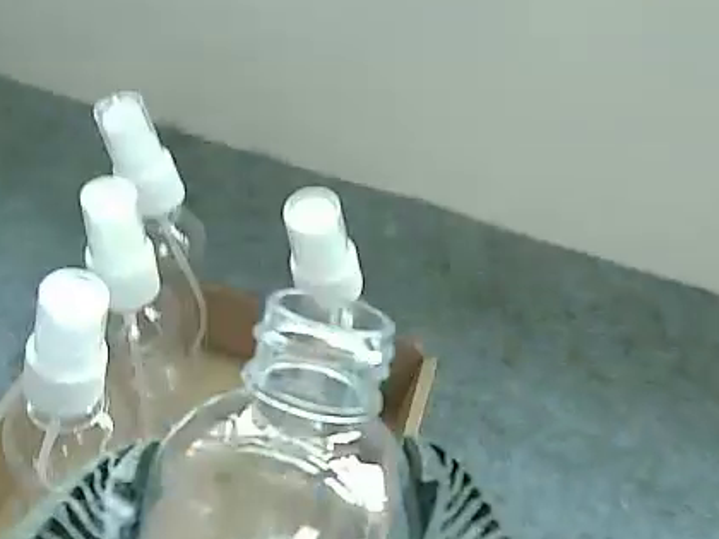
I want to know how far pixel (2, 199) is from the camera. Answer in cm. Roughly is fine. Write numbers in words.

Forty-three centimetres.

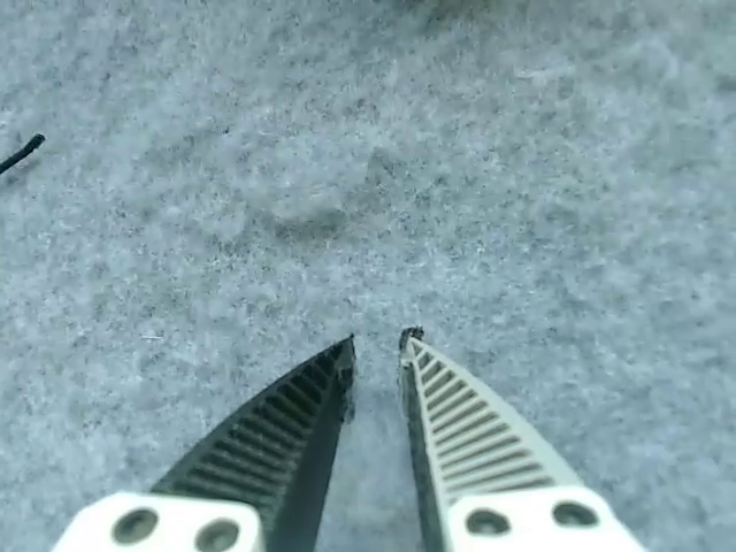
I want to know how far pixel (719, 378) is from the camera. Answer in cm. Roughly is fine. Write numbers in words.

Twelve centimetres.

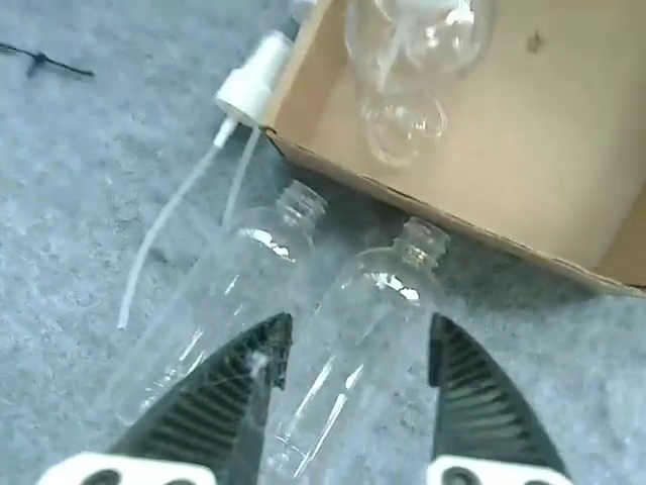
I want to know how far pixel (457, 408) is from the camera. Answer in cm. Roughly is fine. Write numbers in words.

Nine centimetres.

